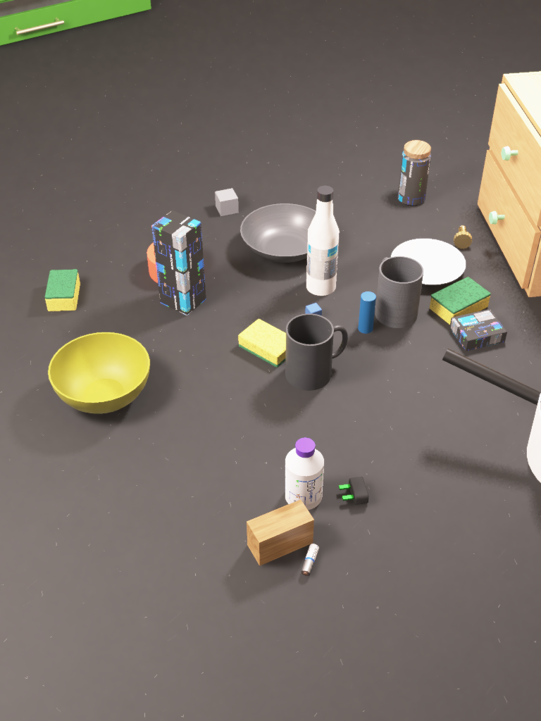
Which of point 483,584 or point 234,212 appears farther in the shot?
point 234,212

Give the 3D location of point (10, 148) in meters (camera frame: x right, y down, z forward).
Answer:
(-0.636, -0.519, 2.281)

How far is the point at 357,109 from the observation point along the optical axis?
2.415 meters

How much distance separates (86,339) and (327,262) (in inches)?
19.22

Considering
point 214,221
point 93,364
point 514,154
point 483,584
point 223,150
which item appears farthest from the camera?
point 223,150

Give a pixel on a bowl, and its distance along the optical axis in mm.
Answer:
[99, 372], 1706 mm

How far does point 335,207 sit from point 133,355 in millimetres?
659

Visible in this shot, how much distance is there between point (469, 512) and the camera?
1.486 meters

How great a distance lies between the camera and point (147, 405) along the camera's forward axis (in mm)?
1656

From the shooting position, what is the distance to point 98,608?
1.362 metres

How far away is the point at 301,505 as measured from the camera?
142.2cm

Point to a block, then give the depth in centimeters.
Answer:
(280,532), 138.5 centimeters

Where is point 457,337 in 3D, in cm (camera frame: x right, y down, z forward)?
(35.7, -4.4, 177.6)

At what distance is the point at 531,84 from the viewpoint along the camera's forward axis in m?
1.854

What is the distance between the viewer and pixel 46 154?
2.262 metres

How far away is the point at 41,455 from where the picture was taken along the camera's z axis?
157.3 cm

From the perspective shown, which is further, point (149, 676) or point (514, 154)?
point (514, 154)

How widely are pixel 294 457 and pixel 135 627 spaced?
343 millimetres

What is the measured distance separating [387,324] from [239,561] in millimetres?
603
